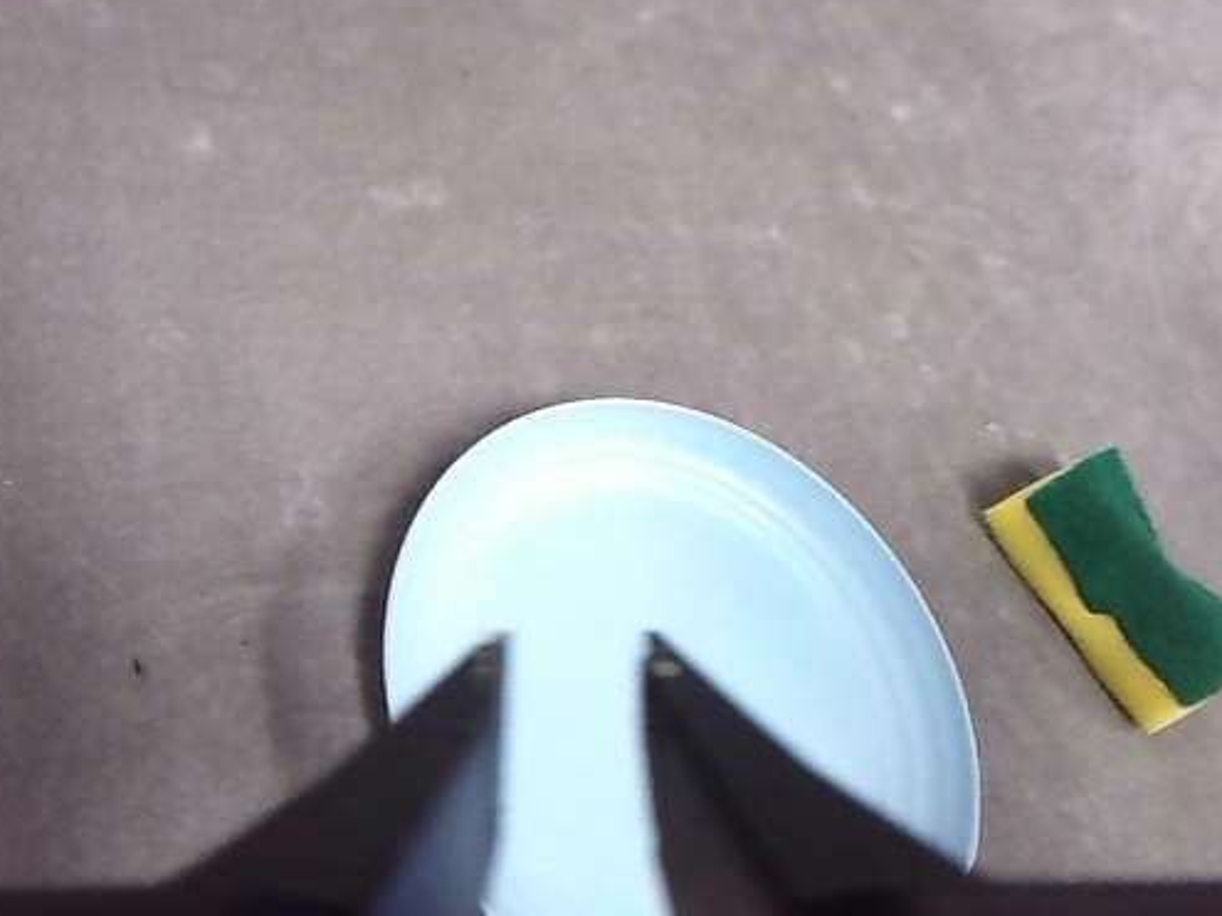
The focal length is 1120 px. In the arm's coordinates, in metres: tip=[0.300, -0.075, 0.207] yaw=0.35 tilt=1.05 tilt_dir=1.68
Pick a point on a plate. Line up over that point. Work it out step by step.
Plate: pixel (601, 522)
Going straight down, the gripper lands at: (584, 713)
Gap right in the picture ~ 0.086 m
Gap up in the picture ~ 0.160 m
Picture right, in the arm's axes = (cos(yaw), sin(yaw)) = (cos(0.35), sin(0.35)) = (0.939, 0.343)
Picture up, in the arm's axes = (-sin(yaw), cos(yaw)) = (-0.343, 0.939)
Move = gap right * picture right + gap up * picture up = 0.086 * (0.939, 0.343) + 0.160 * (-0.343, 0.939) = (0.026, 0.180) m
New position = tip + move = (0.300, -0.075) + (0.026, 0.180) = (0.326, 0.105) m
Length of the move = sqrt(0.026**2 + 0.180**2) = 0.182 m
Lined up before moving (within 0.02 m)? 0.182 >= 0.02, so no
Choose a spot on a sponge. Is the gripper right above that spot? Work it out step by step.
Sponge: pixel (1151, 628)
Going straight down, the gripper lands at: (584, 713)
Gap right in the picture ~ 0.308 m
Gap up in the picture ~ 0.153 m
Picture right, in the arm's axes = (cos(yaw), sin(yaw)) = (cos(0.35), sin(0.35)) = (0.939, 0.343)
Picture up, in the arm's axes = (-sin(yaw), cos(yaw)) = (-0.343, 0.939)
Move = gap right * picture right + gap up * picture up = 0.308 * (0.939, 0.343) + 0.153 * (-0.343, 0.939) = (0.237, 0.249) m
New position = tip + move = (0.300, -0.075) + (0.237, 0.249) = (0.537, 0.174) m
Length of the move = sqrt(0.237**2 + 0.249**2) = 0.344 m
Lined up (within 0.02 m)? 0.344 >= 0.02, so no
